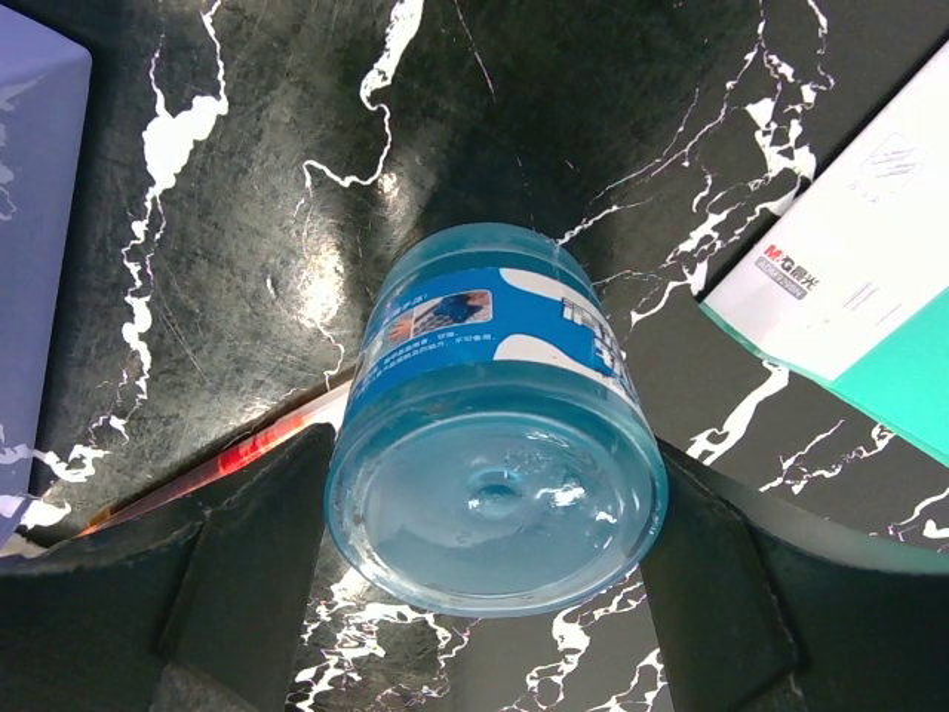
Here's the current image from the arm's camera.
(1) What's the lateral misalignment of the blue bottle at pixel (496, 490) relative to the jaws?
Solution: right 4 mm
